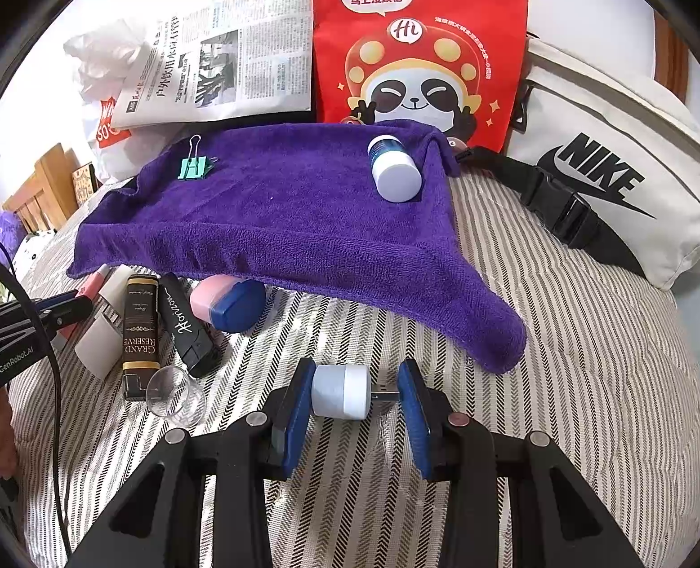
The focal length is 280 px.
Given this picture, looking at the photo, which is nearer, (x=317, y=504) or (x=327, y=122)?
(x=317, y=504)

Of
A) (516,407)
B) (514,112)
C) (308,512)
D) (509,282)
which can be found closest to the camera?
(308,512)

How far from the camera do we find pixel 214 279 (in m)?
0.140

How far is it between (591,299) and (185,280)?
294 mm

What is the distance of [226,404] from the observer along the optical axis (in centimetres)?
11.2

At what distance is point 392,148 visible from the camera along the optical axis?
0.211 meters

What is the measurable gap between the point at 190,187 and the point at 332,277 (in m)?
0.224

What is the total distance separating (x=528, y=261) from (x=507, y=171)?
5.31 inches

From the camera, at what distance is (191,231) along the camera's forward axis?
142 mm

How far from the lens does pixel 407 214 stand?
20.2 centimetres

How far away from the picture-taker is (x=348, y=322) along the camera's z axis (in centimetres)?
14.2

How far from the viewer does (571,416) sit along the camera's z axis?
9.7 cm

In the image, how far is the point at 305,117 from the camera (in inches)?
11.15

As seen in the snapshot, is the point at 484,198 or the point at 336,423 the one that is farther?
the point at 484,198

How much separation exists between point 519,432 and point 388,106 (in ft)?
1.012

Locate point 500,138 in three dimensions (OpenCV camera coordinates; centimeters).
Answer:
(17.1, -16.9, 25.2)

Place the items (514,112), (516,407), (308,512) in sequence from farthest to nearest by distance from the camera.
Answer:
1. (514,112)
2. (516,407)
3. (308,512)

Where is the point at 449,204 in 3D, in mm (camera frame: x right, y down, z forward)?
(61, -49, 158)

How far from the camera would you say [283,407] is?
82 mm

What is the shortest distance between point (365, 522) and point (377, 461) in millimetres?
28

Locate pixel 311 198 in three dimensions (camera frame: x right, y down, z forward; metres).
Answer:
(-0.031, -0.070, 0.218)

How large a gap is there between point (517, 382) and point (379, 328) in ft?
0.255

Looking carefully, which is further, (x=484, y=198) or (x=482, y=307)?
(x=484, y=198)
